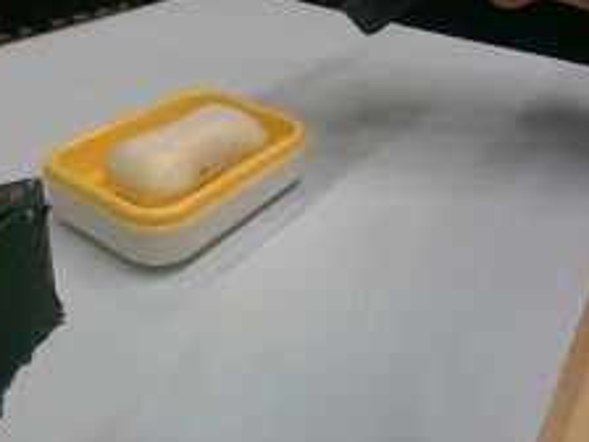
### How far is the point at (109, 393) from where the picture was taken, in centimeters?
The point at (109, 393) sits about 21.8 centimeters away.

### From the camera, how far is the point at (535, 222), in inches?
About 13.0 inches.

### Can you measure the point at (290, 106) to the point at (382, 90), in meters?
Just about 0.086 meters.

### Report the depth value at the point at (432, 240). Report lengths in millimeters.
Roughly 310 millimeters.

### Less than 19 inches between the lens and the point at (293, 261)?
yes

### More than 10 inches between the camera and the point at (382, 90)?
yes

